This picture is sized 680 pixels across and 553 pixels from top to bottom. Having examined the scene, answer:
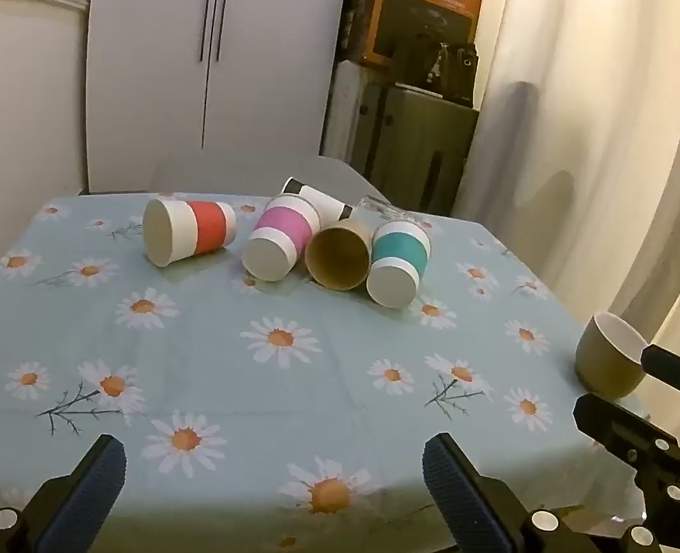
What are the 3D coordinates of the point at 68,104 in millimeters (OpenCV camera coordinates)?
(-967, -698, 1117)

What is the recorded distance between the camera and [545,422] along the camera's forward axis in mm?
321

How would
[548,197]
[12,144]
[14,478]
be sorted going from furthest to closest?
[548,197] → [12,144] → [14,478]

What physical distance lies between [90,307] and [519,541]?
14.78 inches

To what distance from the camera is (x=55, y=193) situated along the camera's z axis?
3.672ft

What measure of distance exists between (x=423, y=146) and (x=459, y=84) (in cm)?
27.9

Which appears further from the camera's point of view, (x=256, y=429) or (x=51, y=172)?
(x=51, y=172)

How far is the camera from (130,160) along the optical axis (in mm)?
1430

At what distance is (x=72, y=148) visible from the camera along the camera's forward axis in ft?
4.049

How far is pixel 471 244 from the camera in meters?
0.658

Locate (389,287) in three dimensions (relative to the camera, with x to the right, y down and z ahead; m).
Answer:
(0.052, 0.011, 0.408)

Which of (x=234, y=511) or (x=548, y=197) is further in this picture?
(x=548, y=197)

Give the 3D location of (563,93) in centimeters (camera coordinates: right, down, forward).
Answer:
(66.2, -54.5, 91.8)

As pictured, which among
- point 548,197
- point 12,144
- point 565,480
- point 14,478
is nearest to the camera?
point 14,478

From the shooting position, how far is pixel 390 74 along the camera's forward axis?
49.42 inches

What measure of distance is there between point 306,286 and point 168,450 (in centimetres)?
24.1

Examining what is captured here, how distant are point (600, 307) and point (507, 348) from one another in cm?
68.4

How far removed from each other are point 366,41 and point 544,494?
1399 millimetres

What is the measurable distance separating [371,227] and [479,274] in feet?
0.622

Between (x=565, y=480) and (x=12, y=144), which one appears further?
(x=12, y=144)

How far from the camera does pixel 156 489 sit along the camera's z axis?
7.58 inches

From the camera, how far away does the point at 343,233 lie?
41.9 cm

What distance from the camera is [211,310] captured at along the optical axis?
1.164 feet
